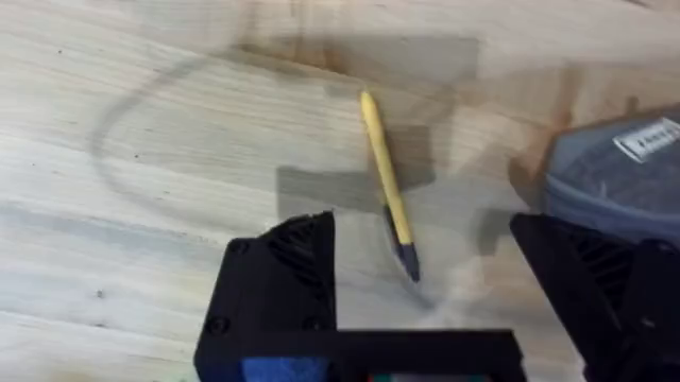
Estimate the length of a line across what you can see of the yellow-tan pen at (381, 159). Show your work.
Physical size ≈ 14.8 cm
Opposite edges: (363, 92), (414, 280)
Apparent size = sqrt((414 - 363)^2 + (280 - 92)^2) = 195 px
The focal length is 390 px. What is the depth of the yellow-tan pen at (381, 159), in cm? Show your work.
Depth = focal length * physical size / apparent size = 390 * 14.8 / 195 = 29.6 cm
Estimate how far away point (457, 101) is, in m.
0.27
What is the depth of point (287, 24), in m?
0.26
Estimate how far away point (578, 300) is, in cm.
17.7
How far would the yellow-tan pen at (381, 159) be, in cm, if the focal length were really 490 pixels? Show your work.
Depth = focal length * physical size / apparent size = 490 * 14.8 / 195 = 37.2 cm
